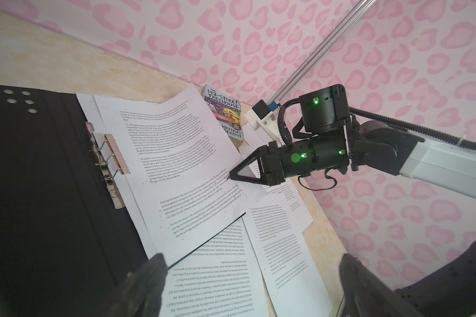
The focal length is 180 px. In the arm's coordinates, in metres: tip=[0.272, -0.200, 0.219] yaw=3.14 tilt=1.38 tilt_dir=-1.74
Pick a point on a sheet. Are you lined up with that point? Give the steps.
Sheet: pixel (298, 292)
Spot straight below the gripper: below the picture
Offset right in the picture ~ 0.319 m
Offset up in the picture ~ 0.083 m
Picture right, in the arm's axes = (cos(yaw), sin(yaw)) = (cos(3.14), sin(3.14)) = (-1.000, 0.002)
Picture up, in the arm's axes = (-sin(yaw), cos(yaw)) = (-0.002, -1.000)
Move = offset right * picture right + offset up * picture up = 0.319 * (-1.000, 0.002) + 0.083 * (-0.002, -1.000) = (-0.319, -0.082) m
Target = tip + move = (0.272, -0.200) + (-0.319, -0.082) = (-0.047, -0.282) m
Distance to move = sqrt((-0.319)**2 + (-0.082)**2) = 0.329 m
Lined up (within 0.02 m)? 0.329 >= 0.02, so no
